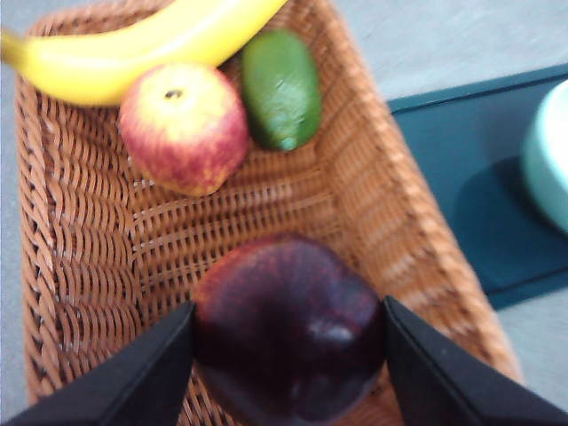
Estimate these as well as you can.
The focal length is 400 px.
Q: Range to the red-and-yellow fruit at [185, 126]? Give it in cm.
A: Roughly 20.5 centimeters.
Q: what depth is the bare basket floor at [98, 267] at
Give it in cm.
A: It's 21.2 centimeters away.
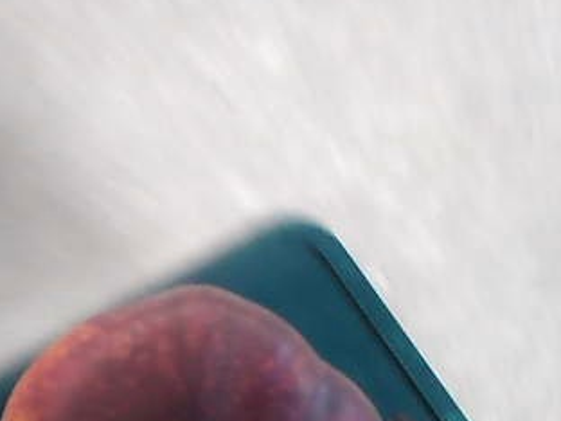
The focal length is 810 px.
Q: Range to the surface at [299, 143]? Give it in cm.
A: Roughly 43.8 centimeters.
Q: what depth is the surface at [207, 171] at
Give it in cm.
A: It's 41.7 centimeters away.
